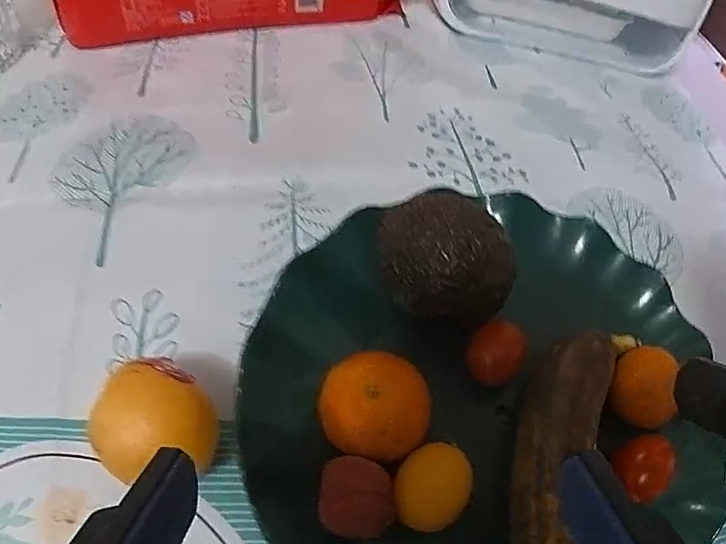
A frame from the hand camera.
Operator: Based on the photo, is the orange near (373, 402) narrow enough to grip with fingers that open to 2 cm?
A: No B: Yes
Robot: A
Operator: Across the image, toward the small red tomato near (643, 461), which way does the orange near (373, 402) need to go? Left or right?
A: left B: right
Robot: B
